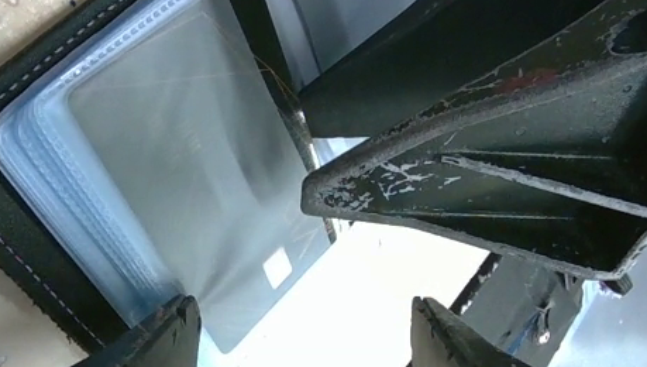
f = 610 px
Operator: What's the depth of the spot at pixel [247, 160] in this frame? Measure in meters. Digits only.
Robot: 0.154
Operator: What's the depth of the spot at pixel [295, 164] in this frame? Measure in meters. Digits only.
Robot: 0.167
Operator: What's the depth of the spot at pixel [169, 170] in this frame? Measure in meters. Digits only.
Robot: 0.137
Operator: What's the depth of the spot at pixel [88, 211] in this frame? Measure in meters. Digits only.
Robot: 0.124
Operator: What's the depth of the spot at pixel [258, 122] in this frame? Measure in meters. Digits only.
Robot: 0.155
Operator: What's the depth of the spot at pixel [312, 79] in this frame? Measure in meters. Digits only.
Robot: 0.167
